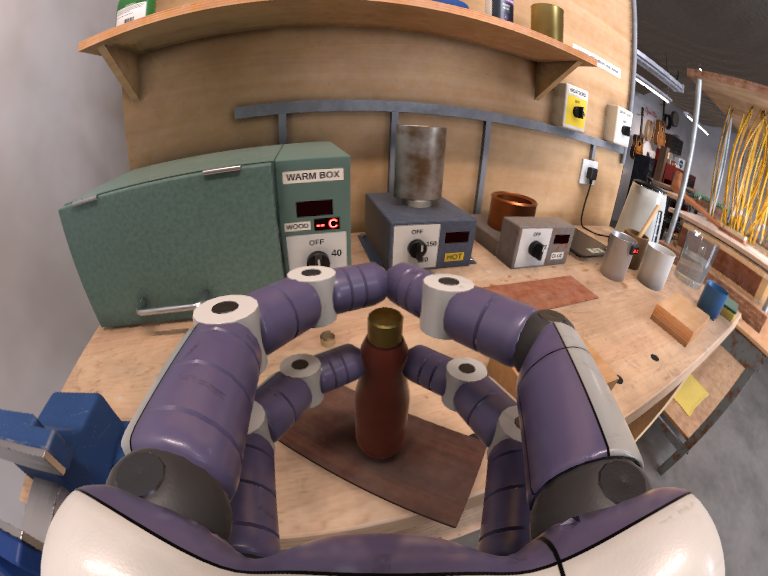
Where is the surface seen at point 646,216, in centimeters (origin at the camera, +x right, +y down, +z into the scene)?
(74.3, -20.2, 64.3)

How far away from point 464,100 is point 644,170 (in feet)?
16.40

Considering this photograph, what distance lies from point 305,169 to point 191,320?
288mm

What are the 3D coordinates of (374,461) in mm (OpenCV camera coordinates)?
(-9, 157, 252)

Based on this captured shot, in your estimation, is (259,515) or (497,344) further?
(497,344)

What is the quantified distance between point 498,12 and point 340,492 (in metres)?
0.81

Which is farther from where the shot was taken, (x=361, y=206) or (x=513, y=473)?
(x=361, y=206)

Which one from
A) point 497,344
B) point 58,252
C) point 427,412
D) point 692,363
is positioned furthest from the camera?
point 58,252

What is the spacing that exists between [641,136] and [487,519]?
19.926 ft

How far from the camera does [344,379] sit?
19.0cm

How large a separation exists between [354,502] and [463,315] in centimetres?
20.0

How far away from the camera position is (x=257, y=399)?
14.6 centimetres

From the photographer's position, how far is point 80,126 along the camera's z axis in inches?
19.78

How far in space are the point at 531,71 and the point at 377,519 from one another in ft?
3.10

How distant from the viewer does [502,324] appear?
4.70 inches

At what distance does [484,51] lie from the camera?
1.860 ft

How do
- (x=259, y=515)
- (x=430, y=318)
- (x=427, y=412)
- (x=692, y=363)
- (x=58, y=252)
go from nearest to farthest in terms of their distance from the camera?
(x=259, y=515) < (x=430, y=318) < (x=427, y=412) < (x=692, y=363) < (x=58, y=252)

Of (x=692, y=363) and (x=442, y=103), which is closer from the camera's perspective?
(x=692, y=363)

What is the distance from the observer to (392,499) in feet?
0.72

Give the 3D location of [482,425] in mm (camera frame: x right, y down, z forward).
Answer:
(51, 72, 146)

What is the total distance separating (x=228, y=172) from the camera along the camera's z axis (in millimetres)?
329

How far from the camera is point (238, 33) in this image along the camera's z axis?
430mm

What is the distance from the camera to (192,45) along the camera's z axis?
1.349 feet
